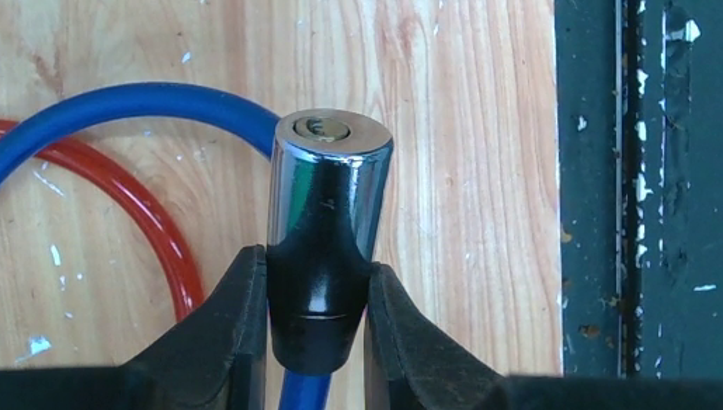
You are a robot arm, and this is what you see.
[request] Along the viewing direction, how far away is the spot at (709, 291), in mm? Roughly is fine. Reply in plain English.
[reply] The spot at (709, 291) appears at a camera distance of 258 mm.
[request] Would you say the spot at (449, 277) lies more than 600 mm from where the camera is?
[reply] no
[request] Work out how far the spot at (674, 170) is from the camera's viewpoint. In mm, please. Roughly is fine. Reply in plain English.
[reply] In this image, the depth of the spot at (674, 170) is roughly 251 mm.
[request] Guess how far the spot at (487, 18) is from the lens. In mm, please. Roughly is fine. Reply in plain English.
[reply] The picture puts the spot at (487, 18) at a depth of 238 mm.
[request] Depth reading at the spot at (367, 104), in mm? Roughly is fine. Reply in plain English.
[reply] In camera coordinates, the spot at (367, 104) has a depth of 242 mm.
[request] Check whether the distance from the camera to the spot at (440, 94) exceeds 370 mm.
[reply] no
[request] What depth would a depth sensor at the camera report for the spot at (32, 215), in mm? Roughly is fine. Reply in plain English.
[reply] Relative to the camera, the spot at (32, 215) sits at a depth of 245 mm.
